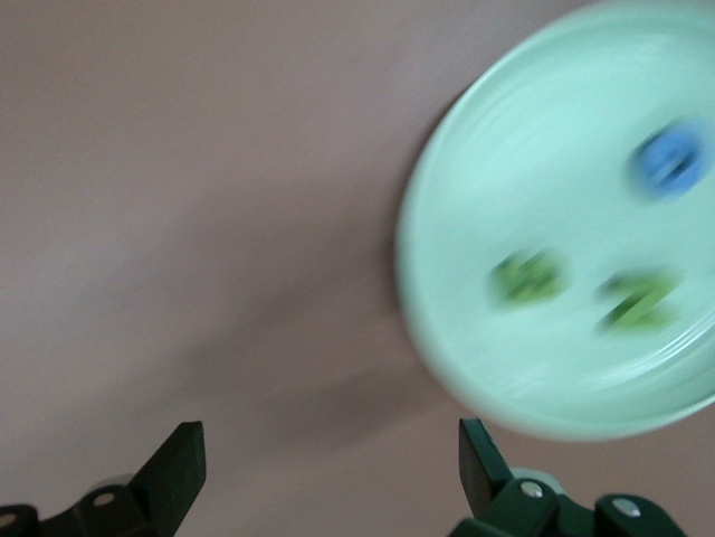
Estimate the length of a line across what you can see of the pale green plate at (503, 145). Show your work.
Real size ≈ 19.6 cm
Edges: (555, 22), (555, 436)
Size in pixels = 436 - 22 = 414 px
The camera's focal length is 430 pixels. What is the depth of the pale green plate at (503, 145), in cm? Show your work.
Depth = focal length · real size / size in pixels = 430 · 19.6 / 414 = 20.4 cm
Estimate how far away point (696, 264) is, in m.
0.220
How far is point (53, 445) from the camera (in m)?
0.253
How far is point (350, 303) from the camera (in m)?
0.230
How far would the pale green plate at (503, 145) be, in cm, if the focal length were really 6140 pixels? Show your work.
Depth = focal length · real size / size in pixels = 6140 · 19.6 / 414 = 290.7 cm
